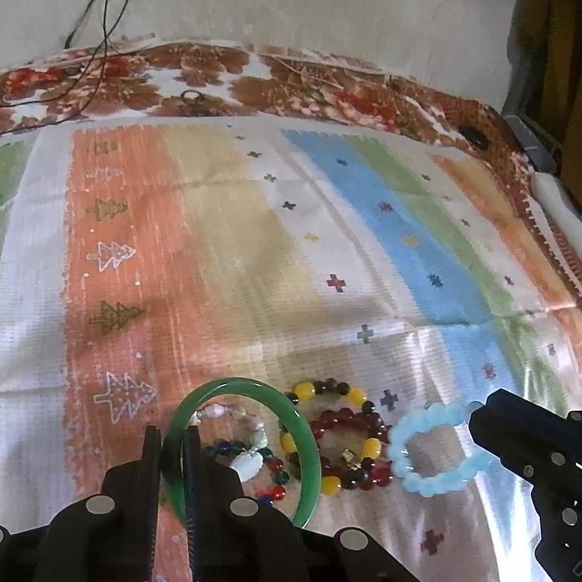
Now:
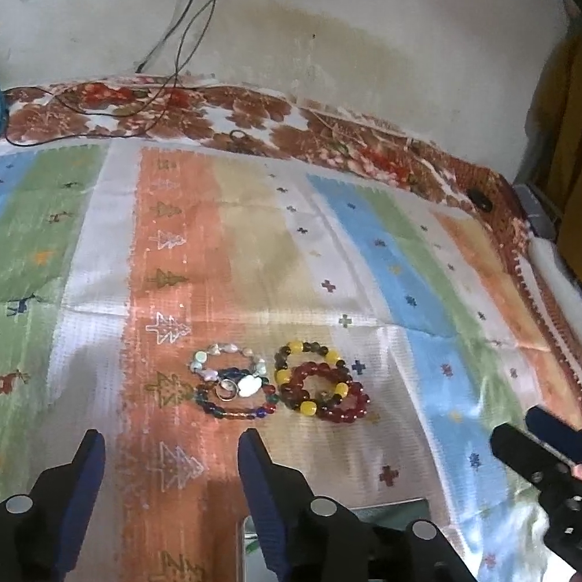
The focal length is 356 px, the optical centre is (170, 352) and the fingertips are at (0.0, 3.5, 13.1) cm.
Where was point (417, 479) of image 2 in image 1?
[466, 540]
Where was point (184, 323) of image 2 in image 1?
[147, 382]
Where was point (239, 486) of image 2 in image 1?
out of view
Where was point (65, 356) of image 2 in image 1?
out of view
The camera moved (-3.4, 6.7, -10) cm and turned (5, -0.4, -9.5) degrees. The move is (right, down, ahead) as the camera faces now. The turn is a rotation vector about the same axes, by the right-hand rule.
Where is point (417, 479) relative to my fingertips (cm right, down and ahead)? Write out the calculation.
Match in image 1: (466, 540)
Lens distortion: too large to triangulate
Depth by eye ≈ 24.8 cm
Right of the camera ≈ 22.2 cm
Down from the camera ≈ 11.4 cm
From the fingertips = (right, down, depth) - fingertips = (22.2, 11.4, 24.8) - (0.0, 3.5, 13.1) = (22.2, 7.9, 11.7) cm
Would closing now pinch that exact spot? no
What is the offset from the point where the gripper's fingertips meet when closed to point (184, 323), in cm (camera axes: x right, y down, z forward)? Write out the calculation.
Match in image 1: (147, 382)
Lens distortion: small
Corrected for the turn = (147, 382) rotated by (-5, 0.4, 9.5) degrees = (142, 409)
Disparity in y = 409 - 323 = 86 px
Pixels from centre = 409 - 352 = 57 px
Depth = (focal length · move down - pixels from centre · move ahead) / disparity = (356 · 6.7 - 57 · (-10)) / 86 = (2385.2 - (-570)) / 86 = 2955.2 / 86 = 34.4 cm
Right of the camera = (x - centre x) · depth / focal length = (184 - 170) · 34.4 / 356 = 1.4 cm
Down from the camera = (y - centre y) · depth / focal length = (323 - 352) · 34.4 / 356 = -2.8 cm
From the fingertips = (right, down, depth) - fingertips = (1.4, -2.8, 34.4) - (0.0, 3.5, 13.1) = (1.4, -6.3, 21.3) cm
Would closing now pinch that exact spot? no
